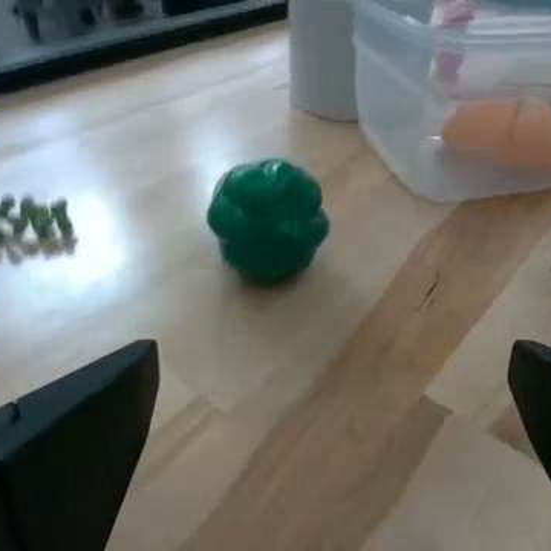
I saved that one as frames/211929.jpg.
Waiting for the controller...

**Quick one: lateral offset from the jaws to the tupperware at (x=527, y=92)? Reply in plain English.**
Just about 0.089 meters to the right.

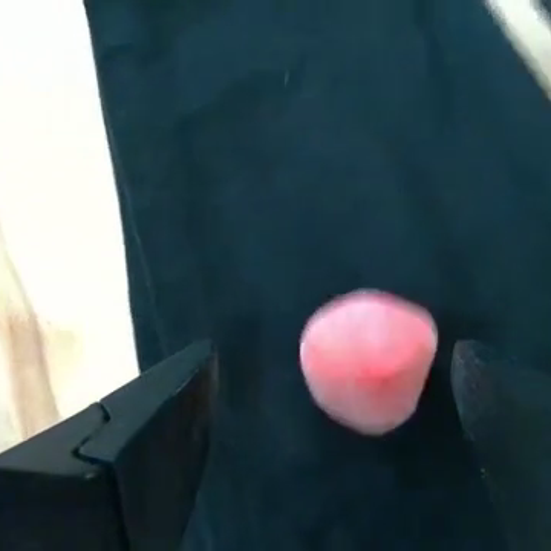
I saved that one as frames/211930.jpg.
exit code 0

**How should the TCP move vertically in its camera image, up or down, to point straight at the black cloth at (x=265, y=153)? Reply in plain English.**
I'd say up.

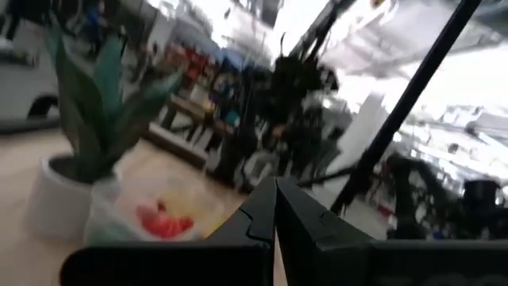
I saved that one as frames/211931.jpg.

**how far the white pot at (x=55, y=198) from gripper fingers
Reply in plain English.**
It measures 0.305 meters.

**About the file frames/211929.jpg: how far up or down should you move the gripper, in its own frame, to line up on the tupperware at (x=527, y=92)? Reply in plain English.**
Estimate: 0.059 meters up.

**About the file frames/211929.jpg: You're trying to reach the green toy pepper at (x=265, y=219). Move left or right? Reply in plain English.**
Hmm, left.

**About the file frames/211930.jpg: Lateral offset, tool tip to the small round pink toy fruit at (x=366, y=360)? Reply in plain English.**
Maybe 0.006 meters to the right.

